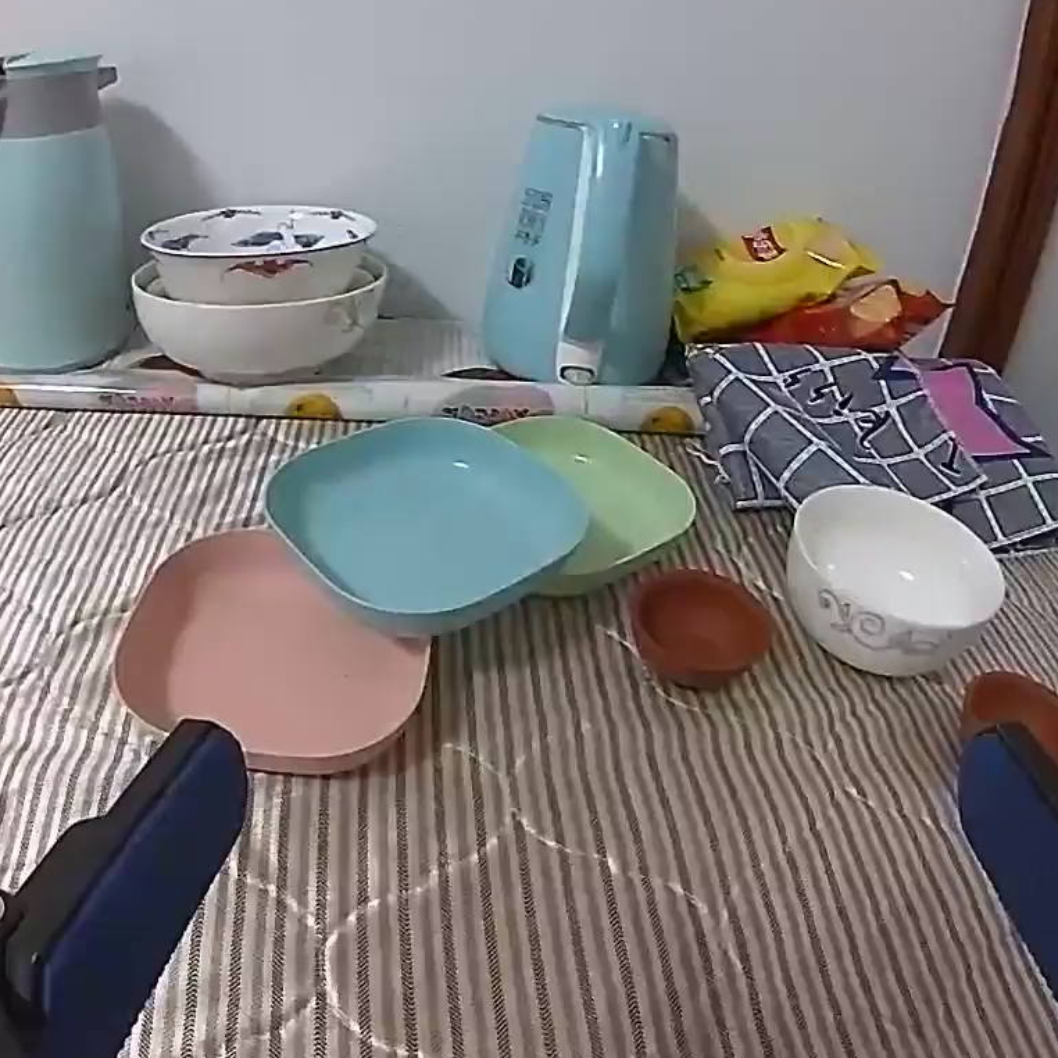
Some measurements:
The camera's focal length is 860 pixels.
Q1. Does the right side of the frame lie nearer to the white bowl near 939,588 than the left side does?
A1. Yes.

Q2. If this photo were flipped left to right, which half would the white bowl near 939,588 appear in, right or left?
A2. Left.

